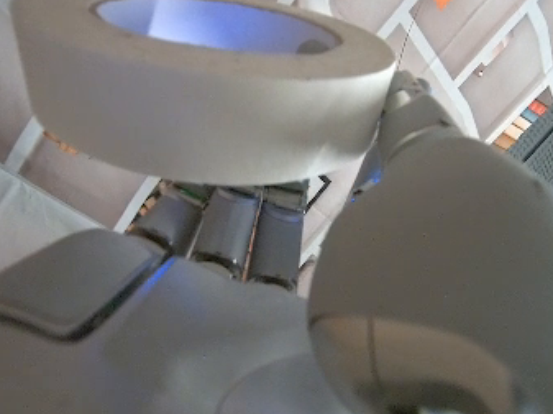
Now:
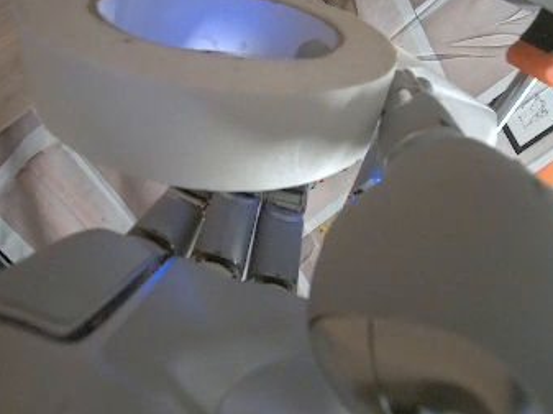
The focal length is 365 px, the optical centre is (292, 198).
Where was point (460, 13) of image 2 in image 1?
out of view
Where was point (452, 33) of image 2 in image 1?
out of view
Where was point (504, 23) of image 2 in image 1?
out of view
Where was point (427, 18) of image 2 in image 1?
out of view
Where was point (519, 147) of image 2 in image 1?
out of view
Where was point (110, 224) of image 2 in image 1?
out of view
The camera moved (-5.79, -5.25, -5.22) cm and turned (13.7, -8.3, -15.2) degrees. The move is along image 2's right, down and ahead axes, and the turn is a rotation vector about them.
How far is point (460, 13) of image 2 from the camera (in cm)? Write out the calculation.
Match in image 1: out of view, so can't triangulate
Estimated depth ≈ 54.0 cm
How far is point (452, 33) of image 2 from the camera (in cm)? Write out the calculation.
Match in image 1: out of view, so can't triangulate
Estimated depth ≈ 54.5 cm
